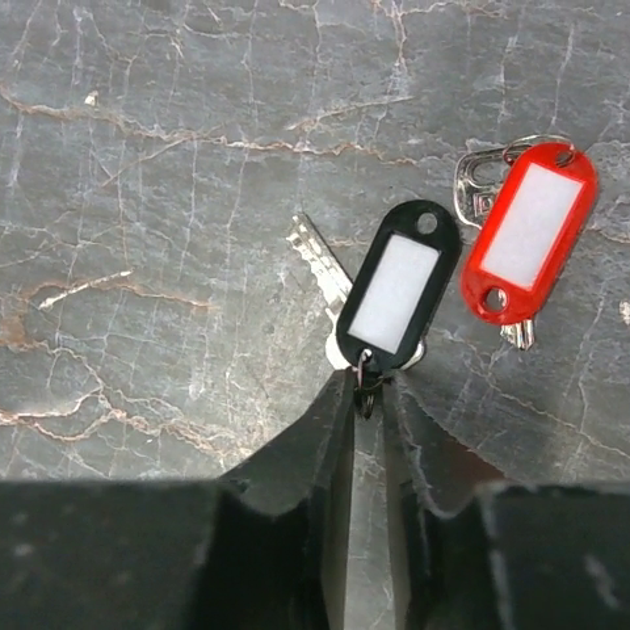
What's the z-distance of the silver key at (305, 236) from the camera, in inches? ~6.3 in.
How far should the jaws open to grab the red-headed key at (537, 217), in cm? ~2.3 cm.
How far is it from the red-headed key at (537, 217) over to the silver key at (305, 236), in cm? ~6.3 cm.
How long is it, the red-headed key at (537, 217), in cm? ~4.9 cm.
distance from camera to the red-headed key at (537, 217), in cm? ~14.3 cm.
